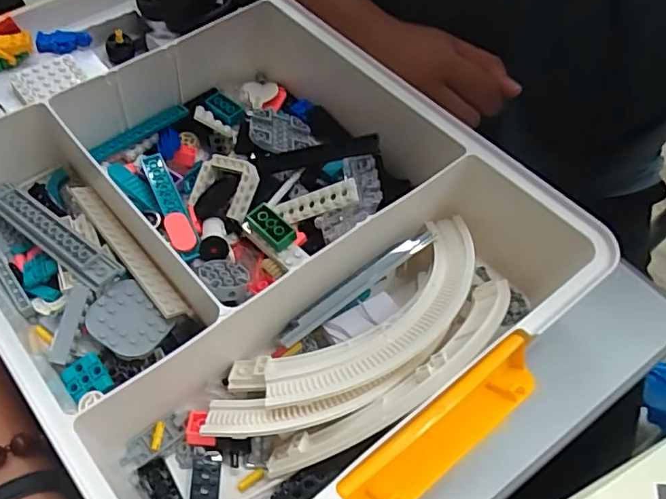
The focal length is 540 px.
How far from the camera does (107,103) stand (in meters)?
0.390

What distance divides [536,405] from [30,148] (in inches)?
14.89

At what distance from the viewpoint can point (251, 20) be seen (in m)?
0.425

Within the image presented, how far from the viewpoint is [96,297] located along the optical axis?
1.022 feet

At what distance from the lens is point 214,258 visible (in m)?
0.342

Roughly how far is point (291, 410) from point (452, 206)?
18.3 centimetres

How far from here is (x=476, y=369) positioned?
0.273 metres

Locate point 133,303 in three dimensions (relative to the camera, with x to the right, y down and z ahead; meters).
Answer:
(-0.121, 0.033, 0.315)

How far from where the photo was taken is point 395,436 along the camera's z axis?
252 mm

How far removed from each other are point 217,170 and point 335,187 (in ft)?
0.284

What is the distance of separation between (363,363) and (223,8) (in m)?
0.307

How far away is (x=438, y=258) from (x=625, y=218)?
0.421m

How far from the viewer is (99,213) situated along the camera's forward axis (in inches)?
13.80

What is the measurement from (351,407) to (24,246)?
0.819ft

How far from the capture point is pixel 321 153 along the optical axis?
38.1cm

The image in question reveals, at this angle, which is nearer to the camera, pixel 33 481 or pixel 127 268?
pixel 33 481

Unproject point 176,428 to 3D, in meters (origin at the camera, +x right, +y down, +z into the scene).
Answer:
(-0.091, 0.103, 0.296)

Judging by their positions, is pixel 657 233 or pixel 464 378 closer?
pixel 464 378

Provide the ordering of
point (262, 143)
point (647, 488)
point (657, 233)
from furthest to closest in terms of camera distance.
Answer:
point (657, 233)
point (262, 143)
point (647, 488)

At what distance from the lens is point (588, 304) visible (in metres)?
0.382

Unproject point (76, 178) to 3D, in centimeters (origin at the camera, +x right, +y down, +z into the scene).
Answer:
(-18.8, -5.2, 38.2)

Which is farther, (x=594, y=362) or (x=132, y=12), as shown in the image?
(x=132, y=12)

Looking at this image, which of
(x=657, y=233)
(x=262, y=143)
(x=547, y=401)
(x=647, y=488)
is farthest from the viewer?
(x=657, y=233)
